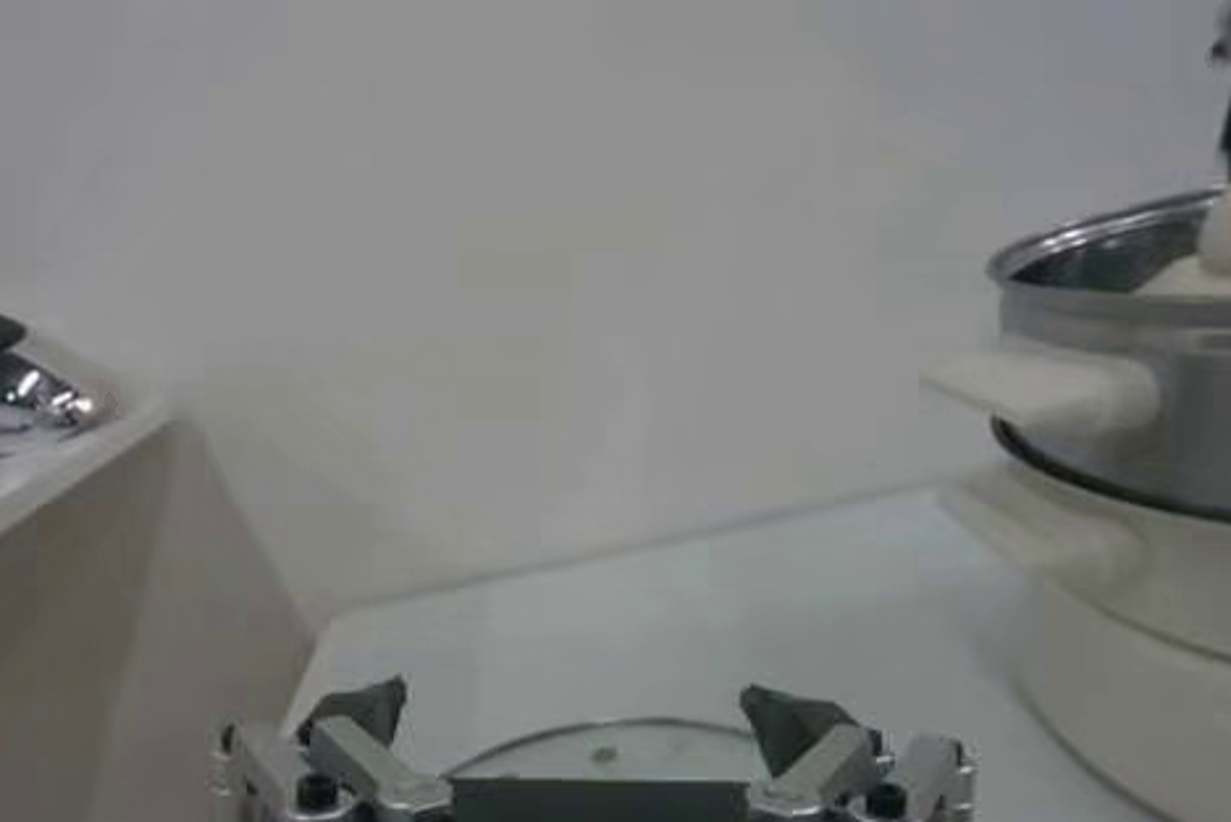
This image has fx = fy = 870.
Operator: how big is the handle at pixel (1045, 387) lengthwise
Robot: 80 millimeters.
